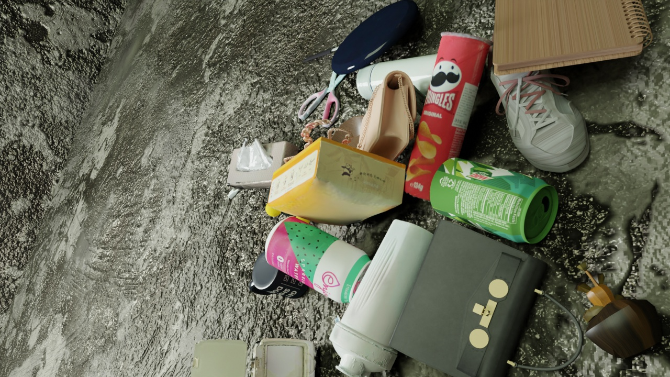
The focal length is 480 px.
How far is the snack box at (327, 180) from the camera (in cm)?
75.5
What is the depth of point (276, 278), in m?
0.83
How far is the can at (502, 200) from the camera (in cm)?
62.4
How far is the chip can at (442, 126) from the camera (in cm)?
69.2
